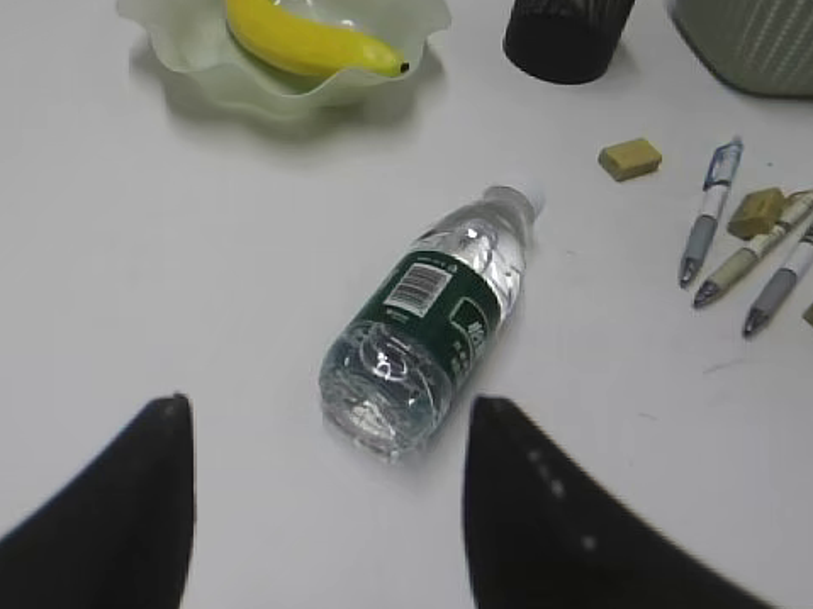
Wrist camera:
> Tell me how far into the scene the blue-grey pen at (725, 160) sits, measured from the camera. Use metres. Roughly is fine. Leave out the unit.
0.54
> From this photo, how wide is the bottle at (394, 372)? Use metres. Roughly is fine. Leave out the unit.
0.05
> What is the distance between the blue-grey pen at (725, 160) and the curved yellow banana at (302, 46), measured point to point? Use metres. Roughly is fine. Leave out the unit.
0.28
